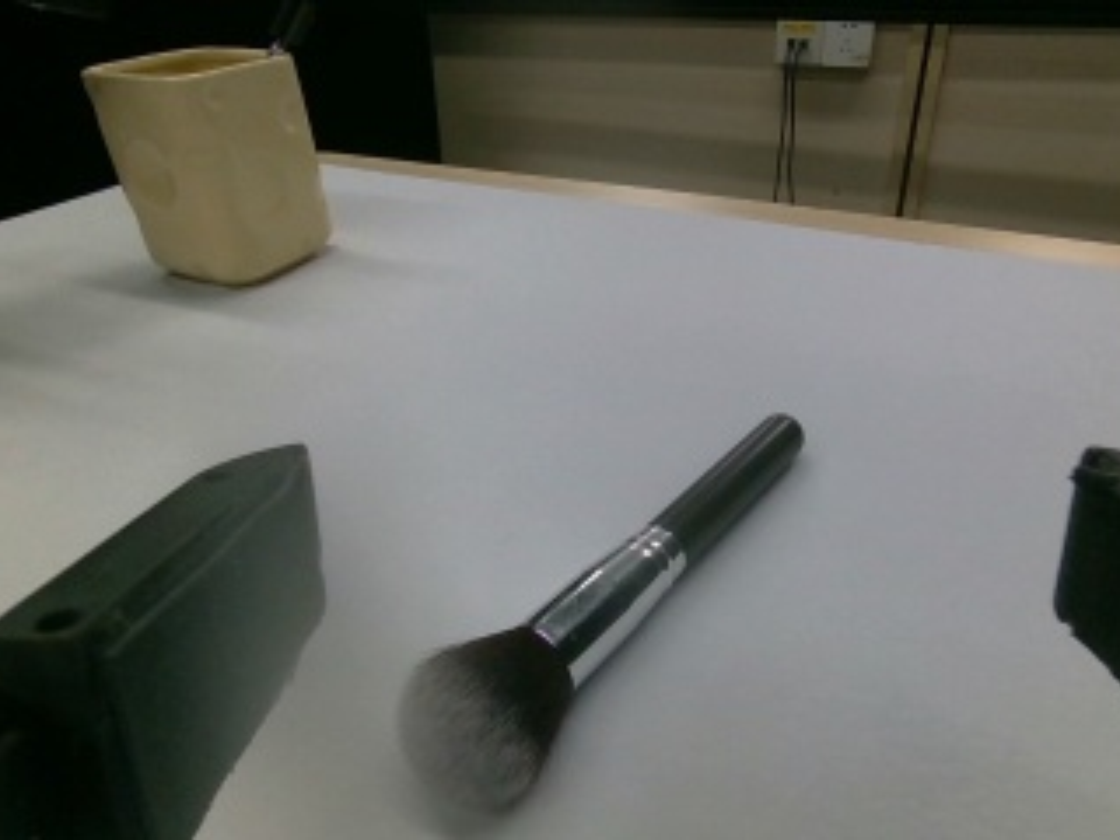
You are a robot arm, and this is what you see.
* **the cup_width:** 9.7 cm
* **the silver ferrule @ (596, 610) aperture needed:** 2.0 cm
* **the cup distance to camera:** 36.1 cm
